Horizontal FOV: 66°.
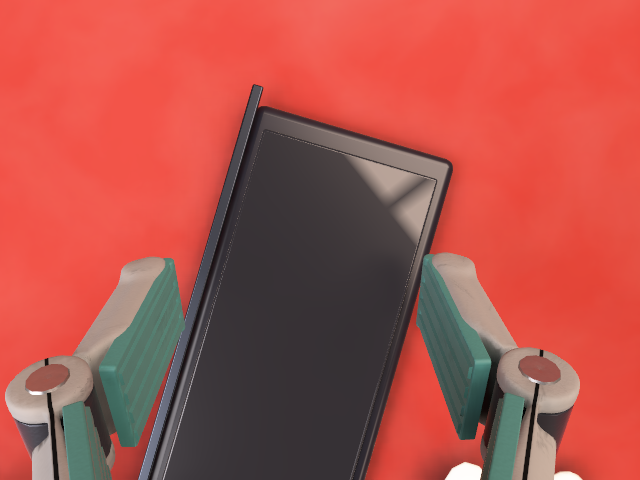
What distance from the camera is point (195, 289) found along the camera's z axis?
0.17 metres

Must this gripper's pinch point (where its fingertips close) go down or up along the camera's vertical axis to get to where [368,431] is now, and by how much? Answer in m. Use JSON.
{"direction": "down", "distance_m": 0.048}

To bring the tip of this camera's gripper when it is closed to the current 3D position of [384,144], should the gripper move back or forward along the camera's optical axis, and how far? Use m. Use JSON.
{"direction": "forward", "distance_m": 0.039}

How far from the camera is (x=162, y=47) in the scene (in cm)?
18.0

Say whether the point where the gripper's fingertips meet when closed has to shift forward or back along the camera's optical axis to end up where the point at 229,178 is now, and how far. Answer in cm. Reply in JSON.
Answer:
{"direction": "forward", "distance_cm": 3.6}

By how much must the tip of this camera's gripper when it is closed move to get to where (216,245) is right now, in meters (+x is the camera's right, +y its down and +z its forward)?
(-0.031, -0.017, 0.036)

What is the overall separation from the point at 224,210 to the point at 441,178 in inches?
3.05

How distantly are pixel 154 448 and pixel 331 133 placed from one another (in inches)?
4.96

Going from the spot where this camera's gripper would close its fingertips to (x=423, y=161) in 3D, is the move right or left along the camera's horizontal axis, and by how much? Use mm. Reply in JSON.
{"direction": "right", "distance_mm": 42}

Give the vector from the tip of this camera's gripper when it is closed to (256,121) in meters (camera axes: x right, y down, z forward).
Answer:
(-0.017, -0.061, 0.038)

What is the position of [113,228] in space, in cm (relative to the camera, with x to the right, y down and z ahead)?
(-7.5, -0.4, 17.9)

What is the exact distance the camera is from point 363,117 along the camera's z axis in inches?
7.14

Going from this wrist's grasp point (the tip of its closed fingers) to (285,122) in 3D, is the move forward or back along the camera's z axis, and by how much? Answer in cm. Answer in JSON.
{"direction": "forward", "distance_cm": 3.8}

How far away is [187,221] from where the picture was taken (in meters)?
0.18

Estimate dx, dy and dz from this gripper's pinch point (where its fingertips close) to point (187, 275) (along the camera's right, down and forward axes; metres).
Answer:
(-0.043, -0.006, 0.045)

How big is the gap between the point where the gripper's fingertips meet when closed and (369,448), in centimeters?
7.1

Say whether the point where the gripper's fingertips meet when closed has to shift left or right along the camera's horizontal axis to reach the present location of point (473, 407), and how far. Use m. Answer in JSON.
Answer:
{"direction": "right", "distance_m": 0.039}

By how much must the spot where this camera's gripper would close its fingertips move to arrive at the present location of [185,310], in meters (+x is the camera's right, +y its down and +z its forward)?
(-0.044, 0.007, 0.044)

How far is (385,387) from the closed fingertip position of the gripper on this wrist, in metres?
0.06
